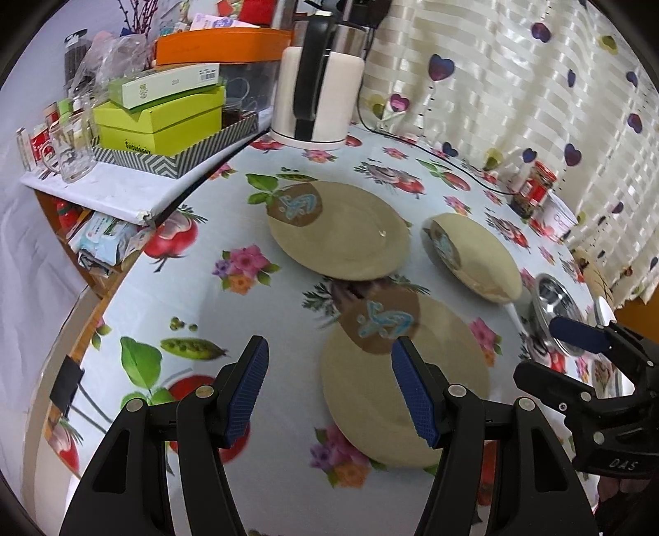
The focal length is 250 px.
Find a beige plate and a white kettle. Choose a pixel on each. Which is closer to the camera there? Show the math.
Beige plate: at (358, 239), depth ~ 26.3 cm
White kettle: at (319, 121), depth ~ 35.4 cm
Compare the depths: 26.3 < 35.4
Closer: beige plate
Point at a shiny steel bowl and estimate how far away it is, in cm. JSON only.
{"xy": [543, 313], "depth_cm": 21.1}
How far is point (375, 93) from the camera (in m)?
0.44
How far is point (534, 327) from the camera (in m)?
0.24
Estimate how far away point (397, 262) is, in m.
0.24
